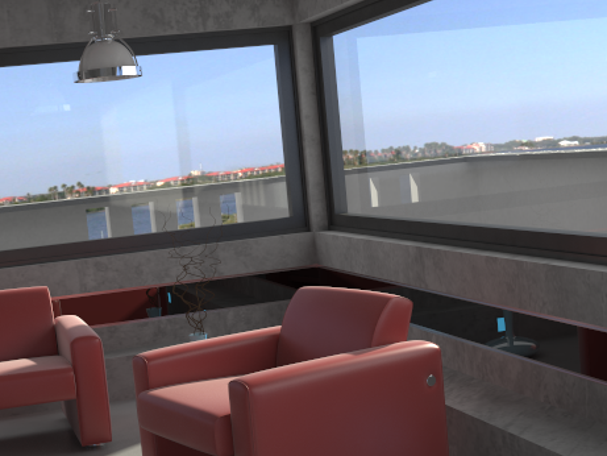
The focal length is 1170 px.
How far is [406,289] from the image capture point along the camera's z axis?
23.1ft

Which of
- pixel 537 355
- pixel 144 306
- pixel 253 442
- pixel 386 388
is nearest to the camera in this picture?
pixel 253 442

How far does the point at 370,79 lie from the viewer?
7.72m

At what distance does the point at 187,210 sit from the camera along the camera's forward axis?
8434 millimetres

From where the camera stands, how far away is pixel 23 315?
7129 millimetres

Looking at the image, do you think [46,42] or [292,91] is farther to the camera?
[292,91]

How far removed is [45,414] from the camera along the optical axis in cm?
761

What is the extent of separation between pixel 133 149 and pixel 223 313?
133 cm

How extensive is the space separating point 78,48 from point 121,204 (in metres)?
1.13

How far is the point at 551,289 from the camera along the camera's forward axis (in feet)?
17.7

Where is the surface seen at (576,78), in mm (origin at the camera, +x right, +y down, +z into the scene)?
(1211, -664, 5396)

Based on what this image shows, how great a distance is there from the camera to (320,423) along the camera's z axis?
497 centimetres

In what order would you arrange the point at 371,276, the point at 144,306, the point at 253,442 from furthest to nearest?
the point at 144,306 > the point at 371,276 > the point at 253,442

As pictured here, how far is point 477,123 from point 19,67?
338 cm

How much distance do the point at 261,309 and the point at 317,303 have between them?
2.72m

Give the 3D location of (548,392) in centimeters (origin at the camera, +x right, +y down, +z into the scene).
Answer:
(113, 77, 552)

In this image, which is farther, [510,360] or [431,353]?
[510,360]

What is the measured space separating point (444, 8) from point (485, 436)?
8.18 ft

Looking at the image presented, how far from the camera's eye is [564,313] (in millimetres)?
5319

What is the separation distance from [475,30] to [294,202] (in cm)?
268

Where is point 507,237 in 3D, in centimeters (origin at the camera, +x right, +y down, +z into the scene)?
(103, 5, 604)

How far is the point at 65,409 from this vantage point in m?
7.21

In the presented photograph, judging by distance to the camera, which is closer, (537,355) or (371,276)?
(537,355)
